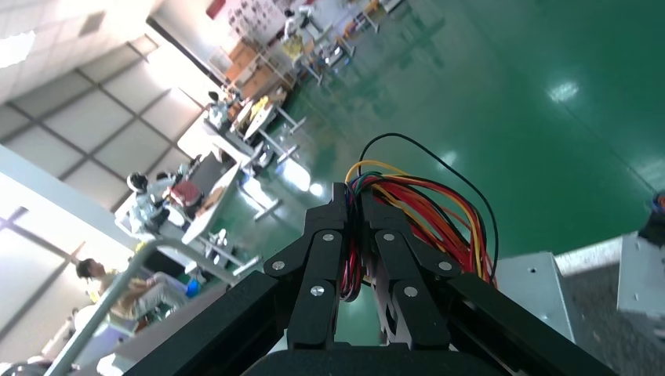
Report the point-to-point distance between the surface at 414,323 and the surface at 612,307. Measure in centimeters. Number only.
47.6
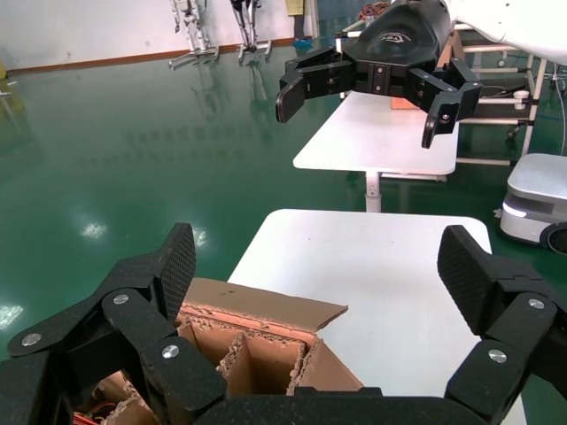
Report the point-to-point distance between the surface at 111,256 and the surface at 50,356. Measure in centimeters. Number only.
218.4
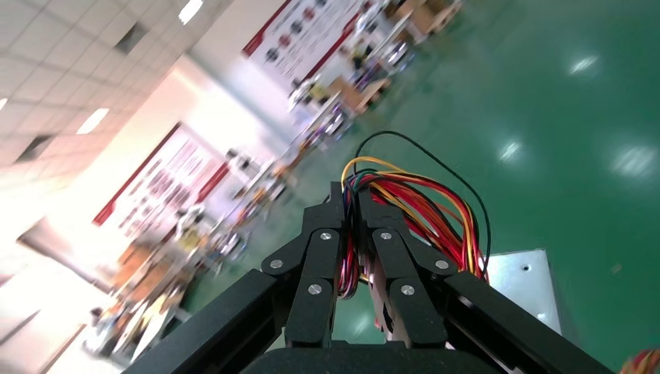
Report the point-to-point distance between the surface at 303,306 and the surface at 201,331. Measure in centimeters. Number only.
2.6
